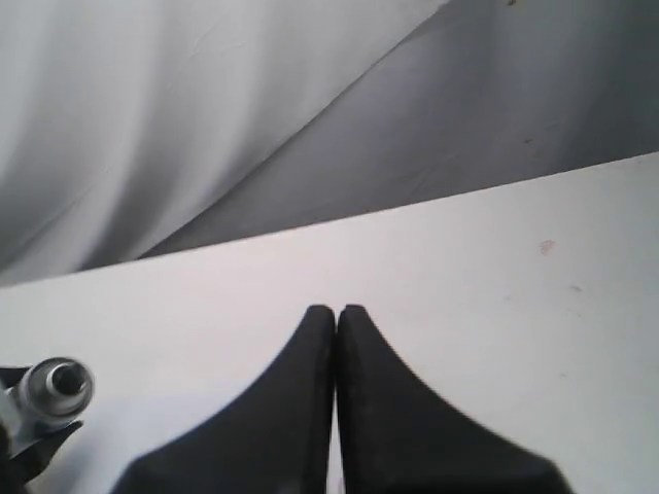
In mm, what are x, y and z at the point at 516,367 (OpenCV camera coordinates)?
(164, 124, 445)

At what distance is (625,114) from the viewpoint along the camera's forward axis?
0.81m

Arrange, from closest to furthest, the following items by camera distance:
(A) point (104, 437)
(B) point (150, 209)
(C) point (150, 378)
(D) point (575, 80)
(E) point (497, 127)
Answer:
(A) point (104, 437) → (C) point (150, 378) → (D) point (575, 80) → (E) point (497, 127) → (B) point (150, 209)

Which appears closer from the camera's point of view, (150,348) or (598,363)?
(598,363)

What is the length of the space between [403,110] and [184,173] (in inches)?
17.34

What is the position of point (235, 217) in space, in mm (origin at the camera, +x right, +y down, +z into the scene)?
(-196, -17, 1065)

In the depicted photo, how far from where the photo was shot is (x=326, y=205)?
39.94 inches

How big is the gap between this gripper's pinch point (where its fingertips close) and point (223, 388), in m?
0.46

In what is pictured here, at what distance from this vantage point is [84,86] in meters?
0.89

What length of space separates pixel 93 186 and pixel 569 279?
35.39 inches

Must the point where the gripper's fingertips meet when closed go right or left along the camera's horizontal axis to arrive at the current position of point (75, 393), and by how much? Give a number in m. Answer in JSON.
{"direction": "left", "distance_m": 0.234}

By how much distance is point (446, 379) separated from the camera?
1.507 ft

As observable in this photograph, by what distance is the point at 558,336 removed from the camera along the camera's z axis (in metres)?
0.46

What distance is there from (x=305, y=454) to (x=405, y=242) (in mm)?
576

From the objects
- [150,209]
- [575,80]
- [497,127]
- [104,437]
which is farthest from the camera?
[150,209]

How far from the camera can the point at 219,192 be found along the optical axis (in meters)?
1.02

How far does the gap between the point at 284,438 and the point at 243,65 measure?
855 millimetres

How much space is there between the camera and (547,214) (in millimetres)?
579

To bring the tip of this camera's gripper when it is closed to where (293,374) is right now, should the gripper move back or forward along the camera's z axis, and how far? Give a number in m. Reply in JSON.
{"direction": "back", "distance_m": 0.037}

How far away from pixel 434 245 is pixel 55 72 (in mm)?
715

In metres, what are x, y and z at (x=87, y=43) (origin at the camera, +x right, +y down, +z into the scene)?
(-0.399, -0.301, 0.847)

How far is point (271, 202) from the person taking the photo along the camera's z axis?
1027mm

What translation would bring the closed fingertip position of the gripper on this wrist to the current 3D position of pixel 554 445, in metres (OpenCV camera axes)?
(0.169, 0.132, 0.266)

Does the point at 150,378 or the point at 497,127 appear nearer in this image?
the point at 150,378

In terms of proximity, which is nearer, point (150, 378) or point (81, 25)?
point (150, 378)

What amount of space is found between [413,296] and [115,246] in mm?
814

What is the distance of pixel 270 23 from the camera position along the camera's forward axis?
31.96 inches
